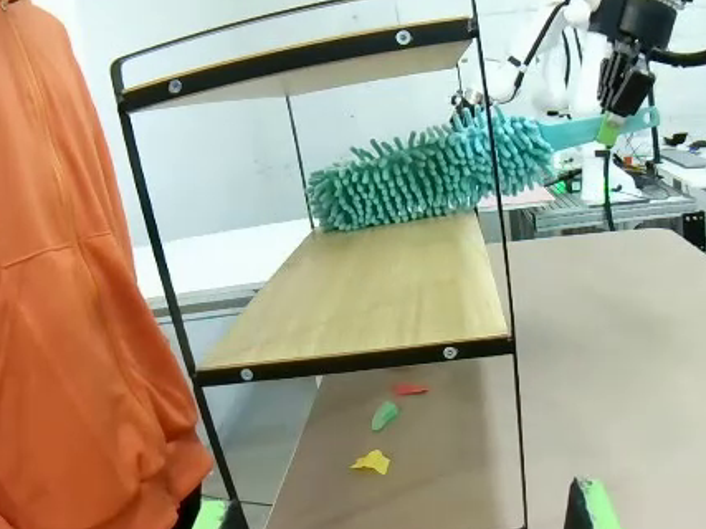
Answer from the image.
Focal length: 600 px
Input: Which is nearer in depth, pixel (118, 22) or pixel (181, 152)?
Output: pixel (118, 22)
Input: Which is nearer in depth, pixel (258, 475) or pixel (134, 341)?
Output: pixel (258, 475)
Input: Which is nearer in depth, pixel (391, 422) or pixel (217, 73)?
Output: pixel (217, 73)
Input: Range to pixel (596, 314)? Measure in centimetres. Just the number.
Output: 73.4
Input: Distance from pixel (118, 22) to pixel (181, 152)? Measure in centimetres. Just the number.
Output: 62.8
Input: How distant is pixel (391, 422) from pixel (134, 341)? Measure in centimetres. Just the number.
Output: 30.5
